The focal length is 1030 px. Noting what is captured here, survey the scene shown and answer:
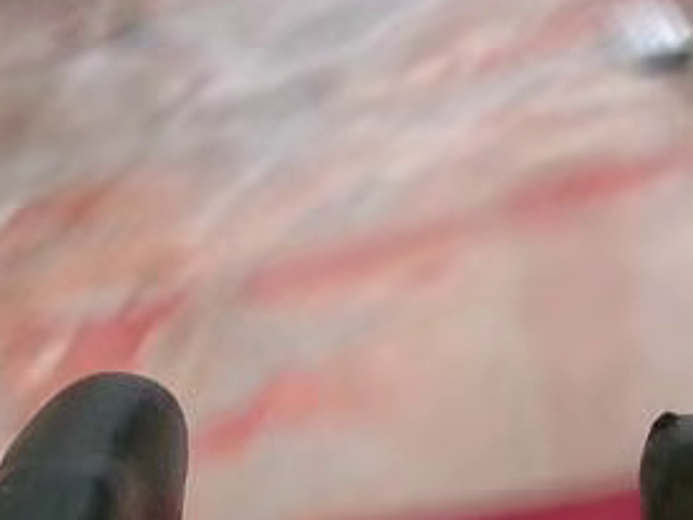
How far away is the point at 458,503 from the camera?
0.235 meters

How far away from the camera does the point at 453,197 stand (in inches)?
14.34

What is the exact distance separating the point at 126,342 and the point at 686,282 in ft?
0.580

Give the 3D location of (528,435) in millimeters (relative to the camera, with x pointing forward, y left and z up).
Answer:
(250, -45, -43)

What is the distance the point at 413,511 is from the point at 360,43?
371 mm

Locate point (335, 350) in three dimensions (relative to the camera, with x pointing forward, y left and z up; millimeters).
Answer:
(304, 4, -27)

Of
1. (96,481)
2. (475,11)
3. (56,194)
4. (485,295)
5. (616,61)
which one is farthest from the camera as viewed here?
(475,11)

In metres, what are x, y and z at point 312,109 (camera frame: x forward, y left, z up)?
(0.493, 0.017, 0.071)

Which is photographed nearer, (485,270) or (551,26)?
(485,270)

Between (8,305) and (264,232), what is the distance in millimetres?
103

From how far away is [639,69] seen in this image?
1.374 ft

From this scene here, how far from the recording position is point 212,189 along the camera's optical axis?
1.441 feet

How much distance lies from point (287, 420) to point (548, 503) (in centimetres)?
8.0

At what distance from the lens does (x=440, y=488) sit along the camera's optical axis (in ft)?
0.792

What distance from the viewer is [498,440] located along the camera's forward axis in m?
0.252

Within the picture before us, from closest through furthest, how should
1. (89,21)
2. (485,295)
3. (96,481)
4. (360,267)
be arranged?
1. (96,481)
2. (485,295)
3. (360,267)
4. (89,21)

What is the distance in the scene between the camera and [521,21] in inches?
20.45

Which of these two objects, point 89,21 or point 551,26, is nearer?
point 551,26

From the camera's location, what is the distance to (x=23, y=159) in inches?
21.79

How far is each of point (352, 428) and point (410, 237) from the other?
0.098m

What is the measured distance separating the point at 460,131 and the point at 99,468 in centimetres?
34.9

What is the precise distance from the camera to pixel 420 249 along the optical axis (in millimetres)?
340

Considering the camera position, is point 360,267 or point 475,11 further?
point 475,11
